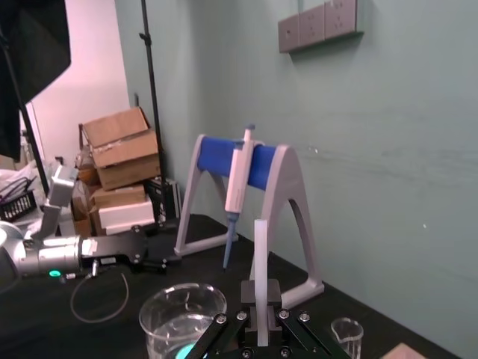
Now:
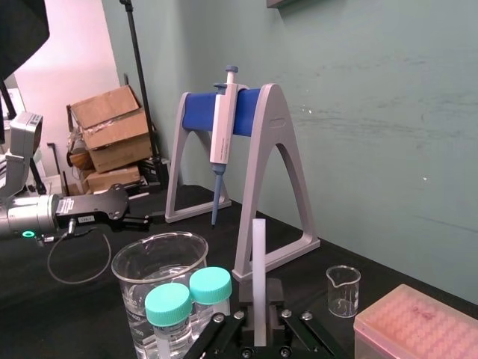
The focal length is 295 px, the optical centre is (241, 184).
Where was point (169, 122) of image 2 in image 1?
[177, 143]
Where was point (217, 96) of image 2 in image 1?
[235, 150]
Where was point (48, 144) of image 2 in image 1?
[56, 158]
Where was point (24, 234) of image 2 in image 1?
[51, 273]
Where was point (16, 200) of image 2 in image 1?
[46, 241]
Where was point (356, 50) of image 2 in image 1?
[362, 100]
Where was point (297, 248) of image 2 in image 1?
[302, 293]
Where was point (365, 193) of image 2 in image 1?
[367, 233]
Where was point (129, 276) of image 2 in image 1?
[153, 326]
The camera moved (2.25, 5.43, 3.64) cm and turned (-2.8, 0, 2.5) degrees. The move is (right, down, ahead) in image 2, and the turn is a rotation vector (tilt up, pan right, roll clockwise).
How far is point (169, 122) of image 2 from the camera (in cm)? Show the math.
Match in image 1: (177, 143)
Lens distortion: small
With the camera's turn undone = (177, 143) rotated by (2.8, 0, -2.5) degrees = (174, 131)
Parallax in y = 131 - 122 = 9 px, too small to triangulate
Estimated depth ~ 169.1 cm
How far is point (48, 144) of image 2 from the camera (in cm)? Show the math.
Match in image 1: (56, 158)
Lens distortion: small
With the camera's turn undone = (56, 158) rotated by (2.8, 0, -2.5) degrees = (54, 152)
Parallax in y = 152 - 144 = 8 px, too small to triangulate
Estimated depth ~ 231.6 cm
